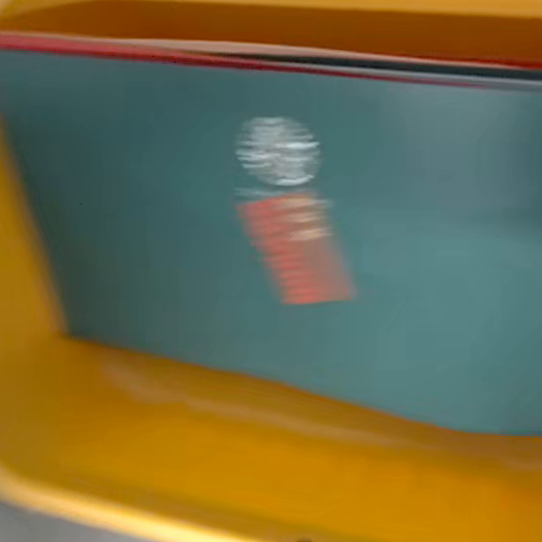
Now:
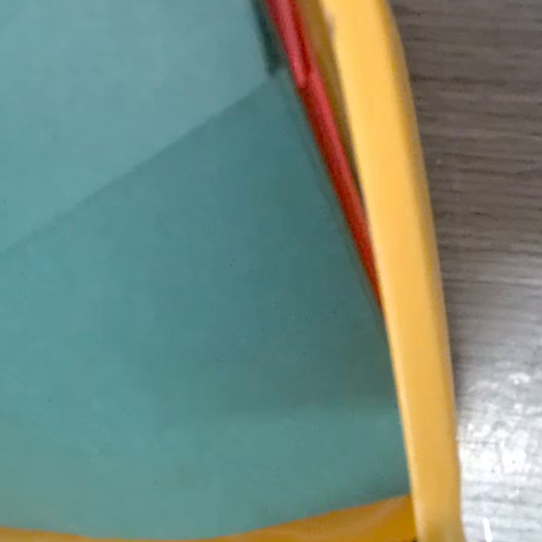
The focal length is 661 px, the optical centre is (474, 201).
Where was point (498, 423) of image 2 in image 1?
out of view
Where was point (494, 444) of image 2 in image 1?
out of view
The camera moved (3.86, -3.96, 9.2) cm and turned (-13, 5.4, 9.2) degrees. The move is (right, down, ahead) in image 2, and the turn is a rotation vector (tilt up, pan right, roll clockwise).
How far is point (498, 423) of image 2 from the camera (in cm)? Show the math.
Match in image 1: out of view, so can't triangulate
Depth ≈ 14.9 cm
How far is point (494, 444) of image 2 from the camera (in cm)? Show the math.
Match in image 1: out of view, so can't triangulate
Depth ≈ 15.1 cm
